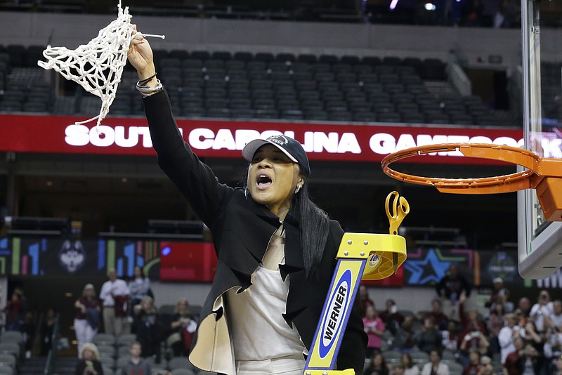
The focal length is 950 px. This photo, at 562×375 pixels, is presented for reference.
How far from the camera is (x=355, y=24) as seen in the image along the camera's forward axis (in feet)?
86.9

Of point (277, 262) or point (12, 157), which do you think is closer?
point (277, 262)

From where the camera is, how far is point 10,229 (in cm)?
1869

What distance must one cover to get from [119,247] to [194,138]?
8.53ft

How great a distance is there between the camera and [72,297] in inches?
800

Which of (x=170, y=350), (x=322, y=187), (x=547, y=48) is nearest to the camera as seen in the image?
(x=547, y=48)

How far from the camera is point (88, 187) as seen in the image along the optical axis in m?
24.4

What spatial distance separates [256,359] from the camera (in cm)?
327

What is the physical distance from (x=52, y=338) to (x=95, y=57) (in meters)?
13.1

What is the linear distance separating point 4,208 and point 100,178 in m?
2.56

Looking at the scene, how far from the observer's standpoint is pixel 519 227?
6.61 metres

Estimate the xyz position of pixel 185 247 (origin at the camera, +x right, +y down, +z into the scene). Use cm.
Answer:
(-189, 119, 1884)

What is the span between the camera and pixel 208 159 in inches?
799

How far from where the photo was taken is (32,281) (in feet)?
65.4

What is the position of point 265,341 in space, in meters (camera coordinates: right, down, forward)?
(-0.05, 0.53, 3.27)

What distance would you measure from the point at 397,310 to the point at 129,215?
9.79m

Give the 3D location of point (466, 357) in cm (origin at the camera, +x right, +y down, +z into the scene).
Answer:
(287, 262, 1466)

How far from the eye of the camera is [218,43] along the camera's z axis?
2577 cm

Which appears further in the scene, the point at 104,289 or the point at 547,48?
the point at 104,289

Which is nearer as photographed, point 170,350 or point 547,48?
point 547,48

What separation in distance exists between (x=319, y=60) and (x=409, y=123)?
518 cm

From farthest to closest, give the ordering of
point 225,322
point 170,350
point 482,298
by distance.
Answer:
point 482,298
point 170,350
point 225,322

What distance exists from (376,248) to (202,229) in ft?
52.8
